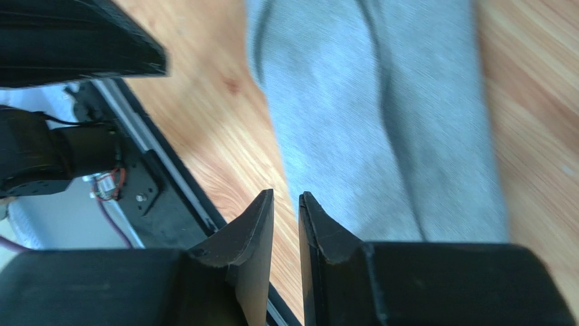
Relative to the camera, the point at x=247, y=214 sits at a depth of 11 centimetres.
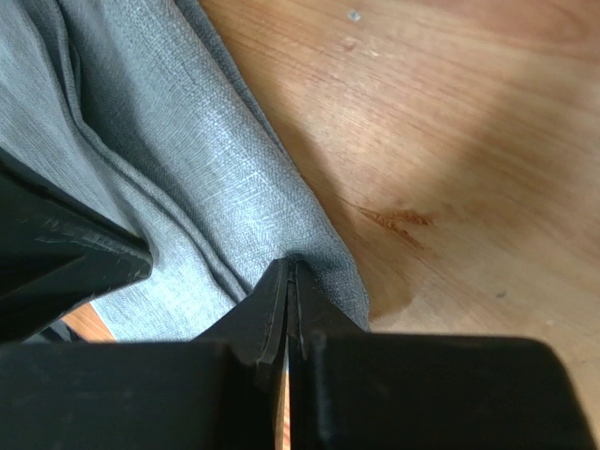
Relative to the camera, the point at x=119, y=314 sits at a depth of 21 centimetres.
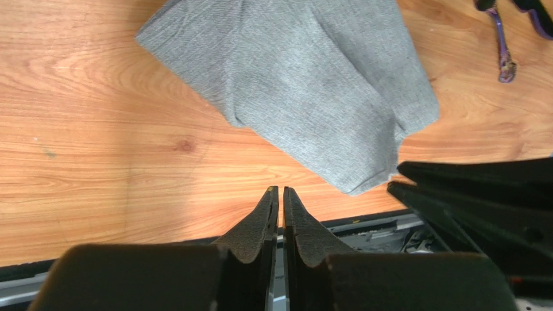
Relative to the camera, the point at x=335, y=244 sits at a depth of 8 centimetres.
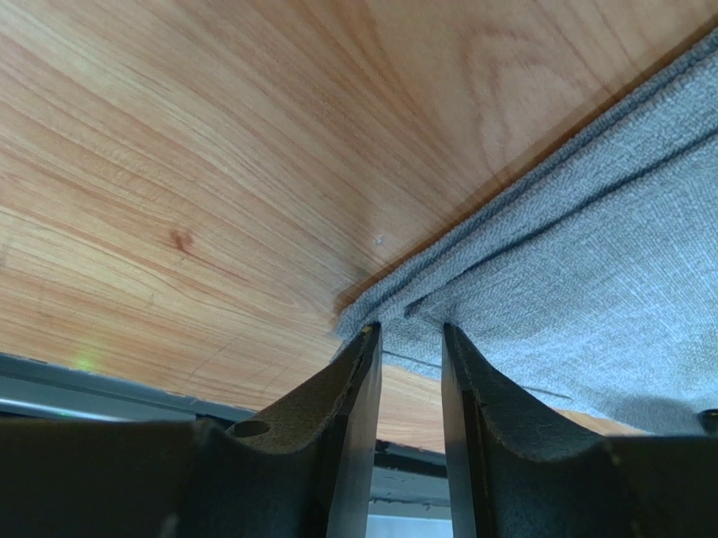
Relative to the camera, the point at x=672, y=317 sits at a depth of 15 centimetres.
